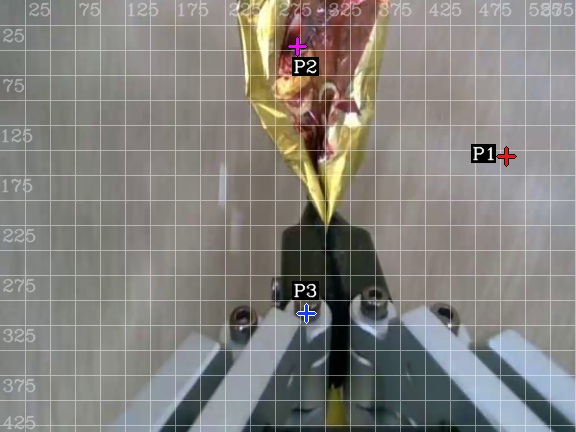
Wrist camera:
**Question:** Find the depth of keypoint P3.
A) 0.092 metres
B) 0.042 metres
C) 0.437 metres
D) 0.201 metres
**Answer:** A) 0.092 metres

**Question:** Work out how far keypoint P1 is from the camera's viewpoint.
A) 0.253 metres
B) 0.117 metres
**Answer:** A) 0.253 metres

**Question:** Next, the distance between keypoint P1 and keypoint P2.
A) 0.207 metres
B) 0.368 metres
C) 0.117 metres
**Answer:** A) 0.207 metres

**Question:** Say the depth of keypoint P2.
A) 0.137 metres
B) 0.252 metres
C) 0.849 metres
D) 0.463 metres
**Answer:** A) 0.137 metres

